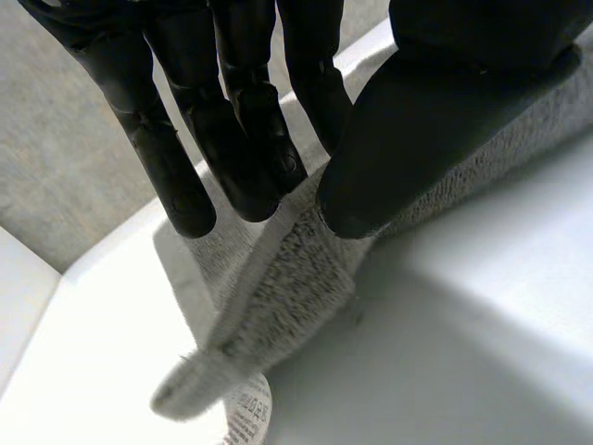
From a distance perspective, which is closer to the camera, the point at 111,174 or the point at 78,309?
the point at 78,309

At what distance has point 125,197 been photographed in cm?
67.2

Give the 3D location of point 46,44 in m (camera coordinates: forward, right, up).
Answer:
(0.565, -0.393, 0.283)

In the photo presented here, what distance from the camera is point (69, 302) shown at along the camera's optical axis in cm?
52.7

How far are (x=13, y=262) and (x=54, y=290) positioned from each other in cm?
7.4

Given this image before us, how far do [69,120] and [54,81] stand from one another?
0.202ft

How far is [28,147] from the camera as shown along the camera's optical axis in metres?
0.595

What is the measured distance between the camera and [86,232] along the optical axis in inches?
26.17

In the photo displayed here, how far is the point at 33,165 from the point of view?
605 millimetres

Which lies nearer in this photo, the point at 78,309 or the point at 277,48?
the point at 78,309

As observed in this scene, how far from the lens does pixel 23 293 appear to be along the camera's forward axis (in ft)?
1.829

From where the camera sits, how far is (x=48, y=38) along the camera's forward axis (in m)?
0.565

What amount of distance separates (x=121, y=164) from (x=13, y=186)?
0.172m

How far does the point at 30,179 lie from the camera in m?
0.608

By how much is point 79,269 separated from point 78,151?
203 millimetres

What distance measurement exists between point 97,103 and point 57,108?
6.0 cm

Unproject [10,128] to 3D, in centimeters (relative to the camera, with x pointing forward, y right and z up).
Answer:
(57.9, -46.0, 15.6)

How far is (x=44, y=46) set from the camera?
1.854ft

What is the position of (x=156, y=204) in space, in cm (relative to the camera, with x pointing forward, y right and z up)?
(65.7, -25.6, 3.8)

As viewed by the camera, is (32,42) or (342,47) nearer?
(32,42)

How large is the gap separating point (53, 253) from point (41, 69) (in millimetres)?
313
